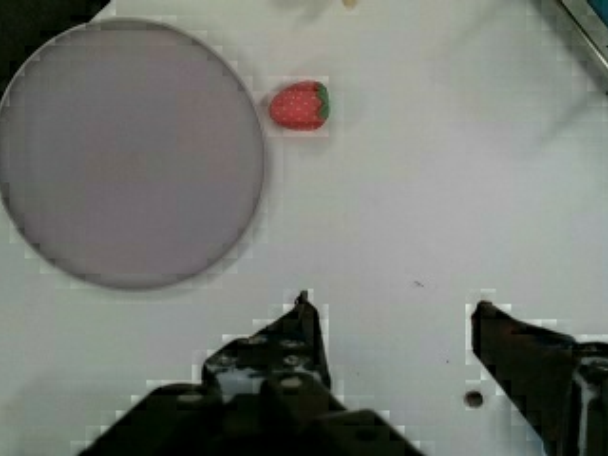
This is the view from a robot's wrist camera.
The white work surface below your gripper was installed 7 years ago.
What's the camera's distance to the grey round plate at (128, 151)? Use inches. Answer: Roughly 19.9 inches.
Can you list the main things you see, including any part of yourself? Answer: strawberry, round plate, white surface, black gripper fingers
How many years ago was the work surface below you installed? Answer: 7 years
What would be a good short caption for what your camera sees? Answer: Toy strawberry beside a round grey plate
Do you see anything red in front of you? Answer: yes
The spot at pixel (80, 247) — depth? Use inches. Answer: 19.9 inches from the camera.
